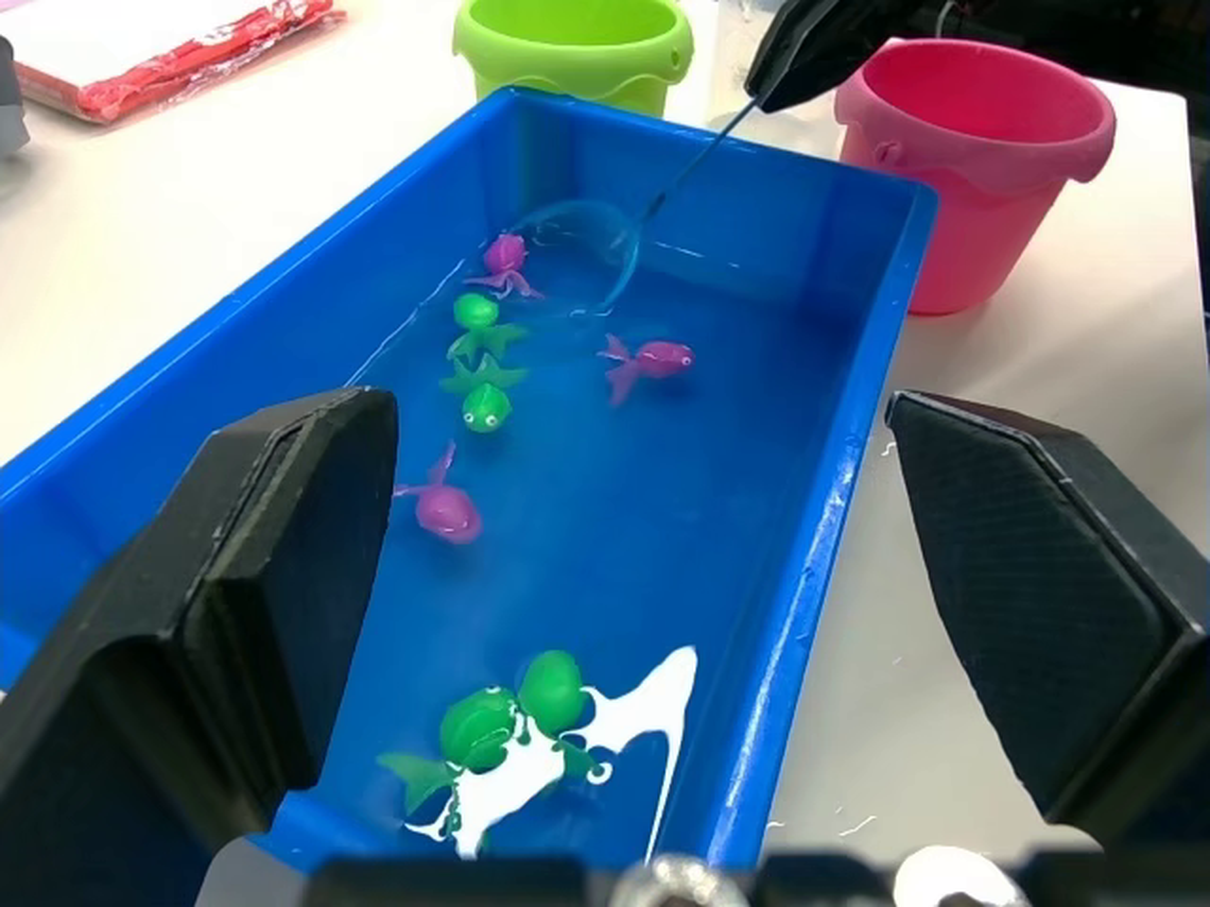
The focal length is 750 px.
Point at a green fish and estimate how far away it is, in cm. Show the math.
Location: (484, 407)
Opposite edges: (470, 428), (499, 389)
Span in pixels = √((499 − 470)² + (428 − 389)²) = 49 px
Physical span ≈ 1.8 cm
Depth = focal length × physical span ÷ span in pixels = 750 × 1.8 ÷ 49 = 27.6 cm
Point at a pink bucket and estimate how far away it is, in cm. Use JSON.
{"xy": [997, 159], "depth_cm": 27.9}
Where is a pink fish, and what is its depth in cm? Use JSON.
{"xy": [447, 511], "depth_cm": 23.9}
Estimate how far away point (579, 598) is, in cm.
22.6
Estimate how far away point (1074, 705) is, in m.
0.064
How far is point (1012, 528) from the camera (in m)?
0.071
